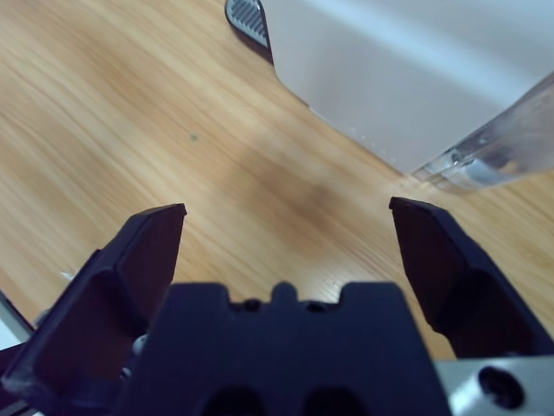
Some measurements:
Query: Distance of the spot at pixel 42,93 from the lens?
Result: Relative to the camera, the spot at pixel 42,93 sits at a depth of 12.9in.
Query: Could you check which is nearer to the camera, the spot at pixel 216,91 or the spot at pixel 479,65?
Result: Weighing the spot at pixel 216,91 against the spot at pixel 479,65 for camera distance, the nearer is the spot at pixel 479,65.
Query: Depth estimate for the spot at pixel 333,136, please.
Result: From the look of it, the spot at pixel 333,136 is 11.2in from the camera.
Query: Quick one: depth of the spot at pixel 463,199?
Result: From the lens, the spot at pixel 463,199 is about 10.3in away.
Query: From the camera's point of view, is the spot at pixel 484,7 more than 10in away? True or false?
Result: False
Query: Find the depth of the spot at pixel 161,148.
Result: The z-distance from the camera to the spot at pixel 161,148 is 11.9in.
